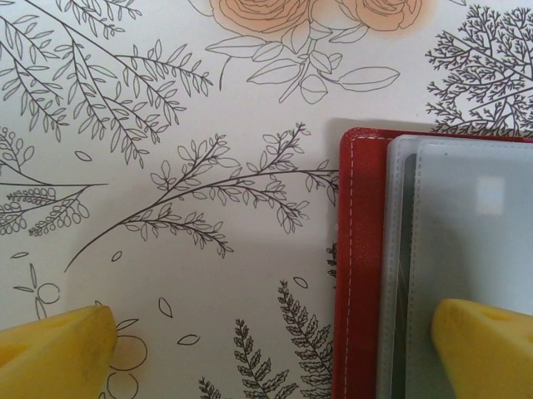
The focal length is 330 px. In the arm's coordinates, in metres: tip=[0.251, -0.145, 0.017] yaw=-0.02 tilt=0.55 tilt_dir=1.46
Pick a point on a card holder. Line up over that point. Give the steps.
Card holder: pixel (358, 265)
Where the gripper would land: (274, 312)
Error right in the picture ≈ 0.025 m
Error up in the picture ≈ 0.014 m
Picture right, in the arm's axes = (cos(yaw), sin(yaw)) = (cos(-0.02), sin(-0.02)) = (1.000, -0.020)
Picture up, in the arm's axes = (-sin(yaw), cos(yaw)) = (0.020, 1.000)
Move = error right * picture right + error up * picture up = 0.025 * (1.000, -0.020) + 0.014 * (0.020, 1.000) = (0.025, 0.013) m
New position = tip + move = (0.251, -0.145) + (0.025, 0.013) = (0.276, -0.132) m
Length of the move = sqrt(0.025^2 + 0.013^2) = 0.028 m
Lined up already (within 0.02 m)? 0.028 >= 0.02, so no
